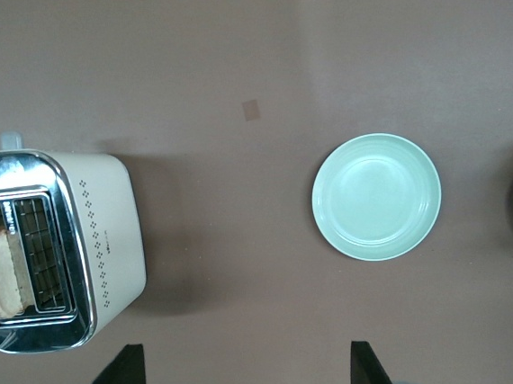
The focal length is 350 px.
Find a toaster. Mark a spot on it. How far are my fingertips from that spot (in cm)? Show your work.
Where the fingertips would meet: pixel (250, 350), depth ≈ 16.4 cm
Toaster: pixel (66, 205), depth ≈ 40.0 cm
Forward = object depth - fingertip depth = 40.0 - 16.4 = 23.6 cm
Right of the fingertips ≈ -22.7 cm
Down from the fingertips ≈ -7.8 cm
Distance = sqrt(forward^2 + right^2 + down^2) = sqrt(23.6^2 + (-22.7)^2 + (-7.8)^2) = 33.7 cm
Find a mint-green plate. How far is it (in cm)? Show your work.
Location: (375, 187)
Opposite edges: (312, 197), (440, 197)
Size in the image = 440 - 312 = 128 px
Actual size ≈ 19.9 cm
Depth = focal length * actual size / size in the image = 350 * 19.9 / 128 = 54.4 cm
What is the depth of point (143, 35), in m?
0.536
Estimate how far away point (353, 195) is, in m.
0.556
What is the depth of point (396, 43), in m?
0.524
